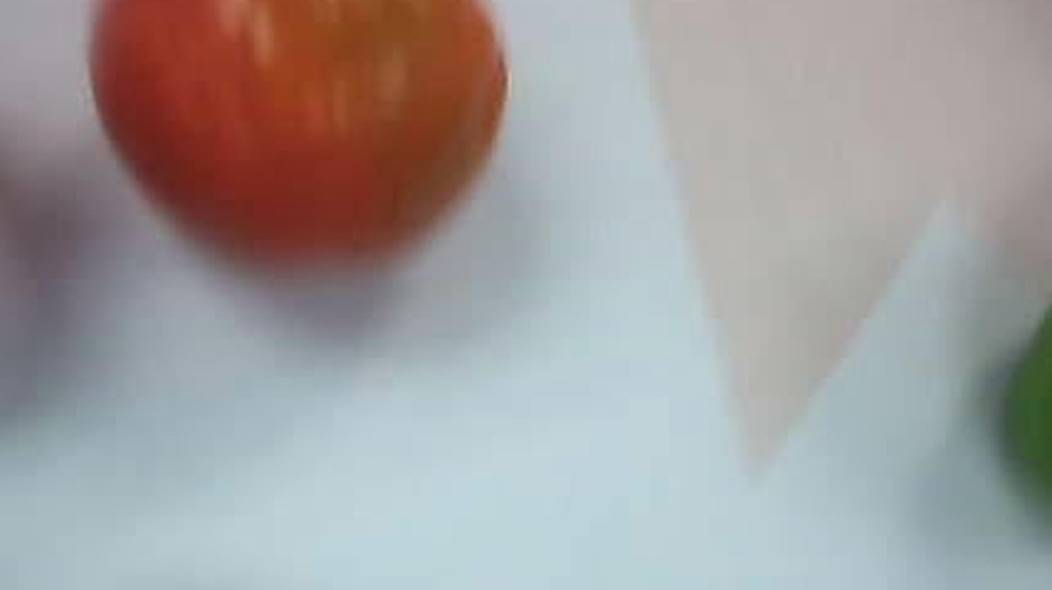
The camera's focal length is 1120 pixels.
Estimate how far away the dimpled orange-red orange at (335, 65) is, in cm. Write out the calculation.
Physical span: about 7.3 cm
Endpoints: (95, 86), (499, 51)
Apparent span = sqrt((499 - 95)^2 + (86 - 51)^2) = 406 px
Distance = focal length * physical span / apparent span = 1120 * 7.3 / 406 = 20.1 cm
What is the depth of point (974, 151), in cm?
29.3
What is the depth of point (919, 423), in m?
0.282
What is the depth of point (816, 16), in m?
0.287
